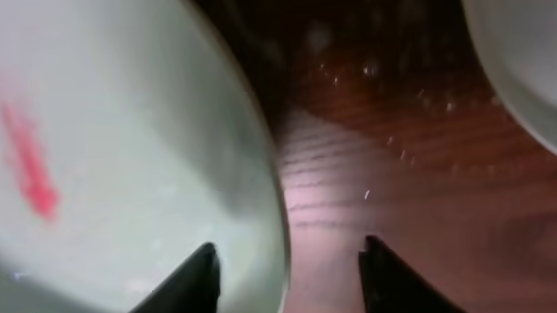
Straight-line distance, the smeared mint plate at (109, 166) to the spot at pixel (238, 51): 2.8 inches.
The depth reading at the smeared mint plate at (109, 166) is 5.4 inches.
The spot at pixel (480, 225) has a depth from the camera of 5.7 inches.
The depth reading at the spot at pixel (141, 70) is 4.7 inches.
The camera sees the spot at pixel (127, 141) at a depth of 5.2 inches.
